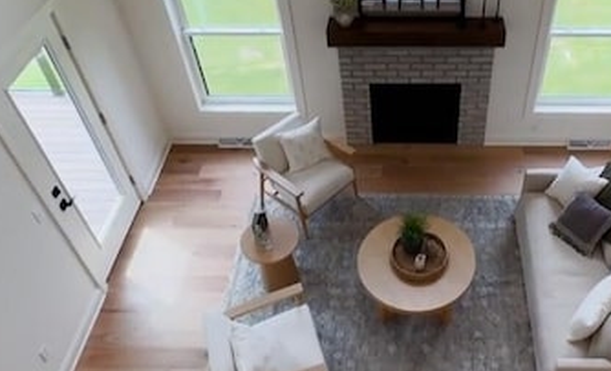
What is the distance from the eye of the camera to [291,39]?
5032 mm

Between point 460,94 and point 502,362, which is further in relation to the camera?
point 460,94

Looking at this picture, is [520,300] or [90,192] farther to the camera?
[90,192]

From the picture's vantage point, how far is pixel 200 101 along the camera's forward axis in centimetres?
578

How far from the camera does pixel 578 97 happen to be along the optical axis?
5.18m

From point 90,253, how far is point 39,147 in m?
1.04

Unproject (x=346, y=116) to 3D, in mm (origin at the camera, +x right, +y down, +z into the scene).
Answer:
(420, -676, 5466)

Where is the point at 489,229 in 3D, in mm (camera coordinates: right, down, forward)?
(1633, 389, 4840)

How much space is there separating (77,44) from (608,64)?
4.58 meters

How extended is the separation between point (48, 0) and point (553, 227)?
3.95 metres

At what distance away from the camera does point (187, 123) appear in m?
5.99

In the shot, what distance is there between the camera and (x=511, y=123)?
17.6 ft

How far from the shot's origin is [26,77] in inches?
167

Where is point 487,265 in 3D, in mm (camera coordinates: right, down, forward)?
(1517, 668, 4557)

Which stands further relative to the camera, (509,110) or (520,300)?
(509,110)

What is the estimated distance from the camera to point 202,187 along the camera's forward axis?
5658 millimetres

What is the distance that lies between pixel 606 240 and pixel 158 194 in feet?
13.1

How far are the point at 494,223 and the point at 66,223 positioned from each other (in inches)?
133

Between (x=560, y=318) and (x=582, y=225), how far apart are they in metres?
0.75

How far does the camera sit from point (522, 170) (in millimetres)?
5285

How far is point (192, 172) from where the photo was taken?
5.82 metres
